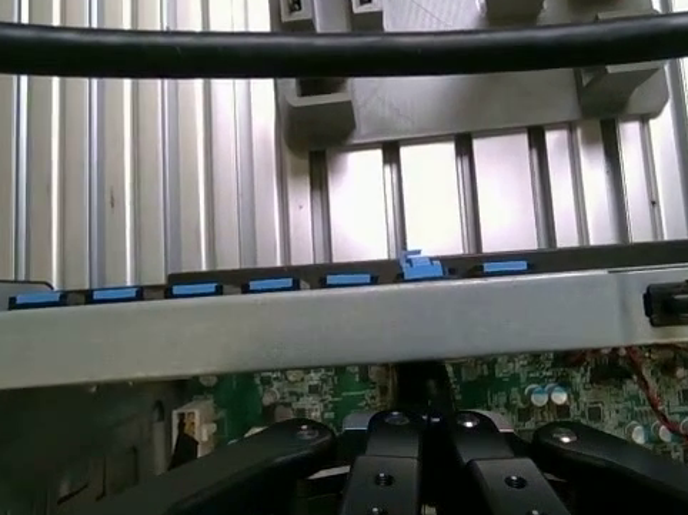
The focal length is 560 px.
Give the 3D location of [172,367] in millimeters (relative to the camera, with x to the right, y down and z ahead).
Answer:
(-37, 24, 124)

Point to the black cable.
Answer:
(348, 46)

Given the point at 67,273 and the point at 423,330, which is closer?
the point at 423,330

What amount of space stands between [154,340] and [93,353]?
0.01 metres

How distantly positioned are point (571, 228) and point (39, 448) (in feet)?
0.82

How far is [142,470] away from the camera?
0.24 meters

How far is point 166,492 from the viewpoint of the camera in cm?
9.1

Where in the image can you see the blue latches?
[270, 286]

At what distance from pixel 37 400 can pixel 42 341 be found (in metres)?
0.06

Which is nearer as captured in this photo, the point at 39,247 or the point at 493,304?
the point at 493,304

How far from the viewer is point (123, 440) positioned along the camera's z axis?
0.23m

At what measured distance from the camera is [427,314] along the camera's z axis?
0.12 meters

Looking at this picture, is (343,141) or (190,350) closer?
(190,350)

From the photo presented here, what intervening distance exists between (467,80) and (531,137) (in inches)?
1.83

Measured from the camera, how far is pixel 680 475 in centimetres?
9.2

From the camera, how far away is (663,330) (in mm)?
120

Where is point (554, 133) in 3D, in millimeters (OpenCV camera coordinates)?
(114, -67, 295)

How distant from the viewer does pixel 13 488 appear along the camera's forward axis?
0.528 feet

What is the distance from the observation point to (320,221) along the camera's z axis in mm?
298
